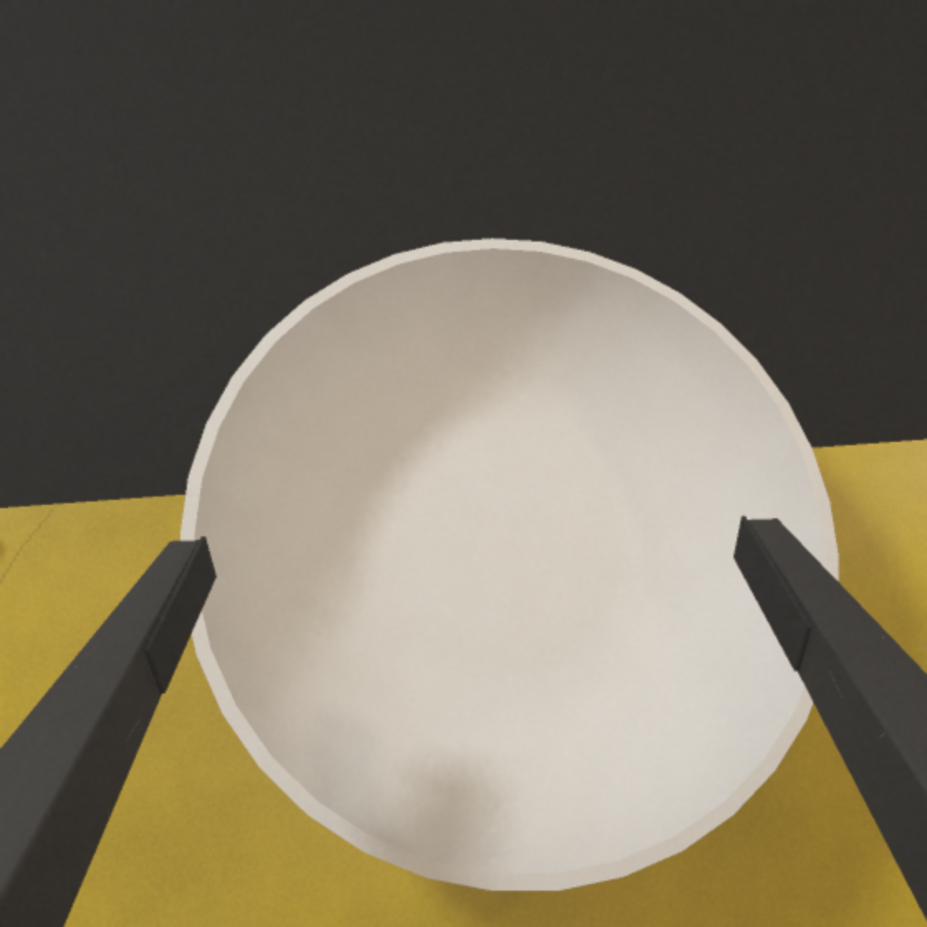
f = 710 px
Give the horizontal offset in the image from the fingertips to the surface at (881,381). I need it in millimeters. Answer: Right 130mm.
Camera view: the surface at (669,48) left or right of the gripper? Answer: Right.
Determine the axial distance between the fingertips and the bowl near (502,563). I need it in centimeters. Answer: 4.4cm.
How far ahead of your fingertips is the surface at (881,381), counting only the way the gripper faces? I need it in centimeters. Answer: 10.0cm.
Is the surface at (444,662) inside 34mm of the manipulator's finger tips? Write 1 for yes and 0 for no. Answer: 0
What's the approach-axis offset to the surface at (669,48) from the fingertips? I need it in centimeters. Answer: 19.8cm.
